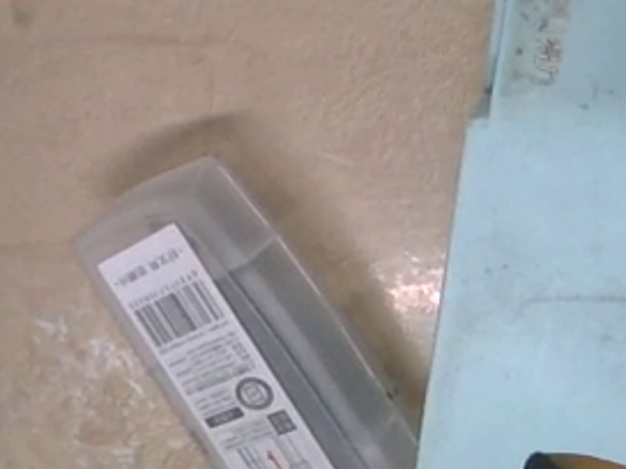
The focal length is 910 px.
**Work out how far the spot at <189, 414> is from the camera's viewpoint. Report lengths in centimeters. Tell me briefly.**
19.8cm from the camera.

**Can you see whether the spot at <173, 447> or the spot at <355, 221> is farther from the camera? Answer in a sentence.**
The spot at <173, 447>, it's more distant.

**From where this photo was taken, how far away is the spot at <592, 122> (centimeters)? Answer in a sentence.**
That's 13.9cm.

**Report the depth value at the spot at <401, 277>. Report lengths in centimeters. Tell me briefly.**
Close to 18.8cm.

